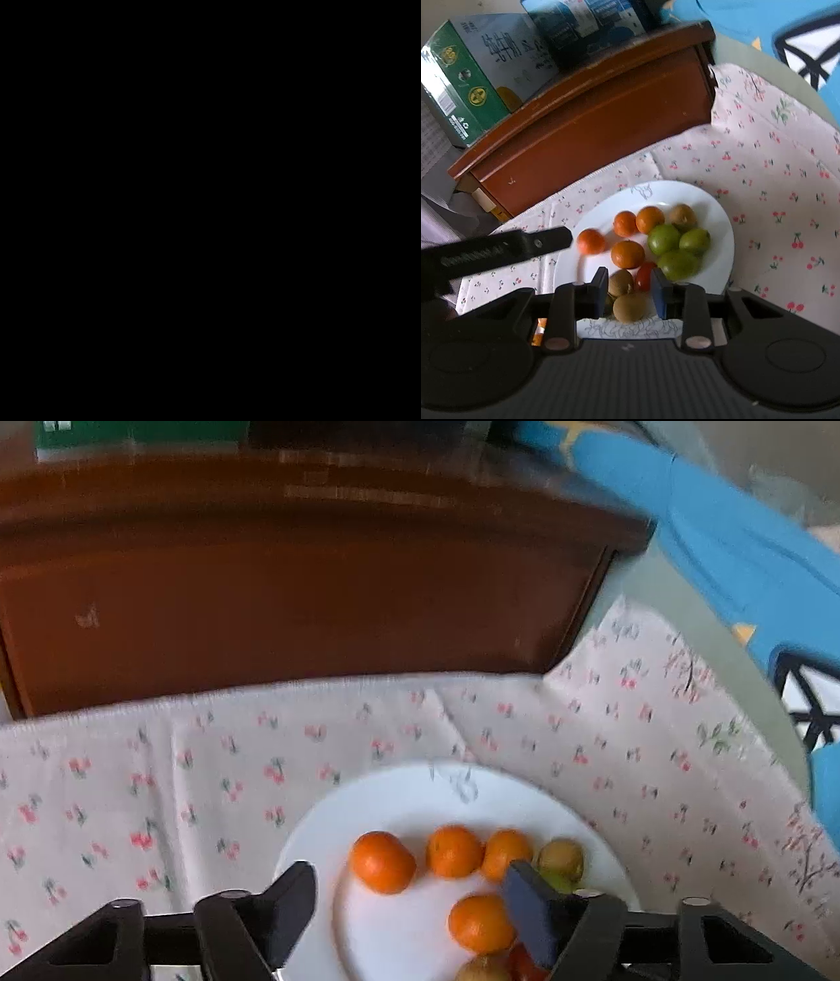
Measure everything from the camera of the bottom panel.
| width (the orange @ (382, 862)) (mm) | 32 |
| the orange @ (382, 862) range from camera (mm) | 232 |
